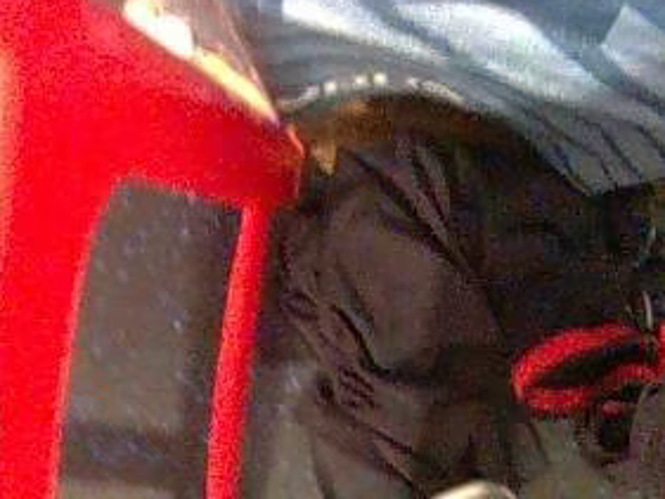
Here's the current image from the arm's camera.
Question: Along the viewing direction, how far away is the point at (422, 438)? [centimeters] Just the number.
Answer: 65.2

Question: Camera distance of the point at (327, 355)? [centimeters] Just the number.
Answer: 65.8

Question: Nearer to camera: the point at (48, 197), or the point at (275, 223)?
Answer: point at (48, 197)

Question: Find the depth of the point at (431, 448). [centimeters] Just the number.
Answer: 65.4

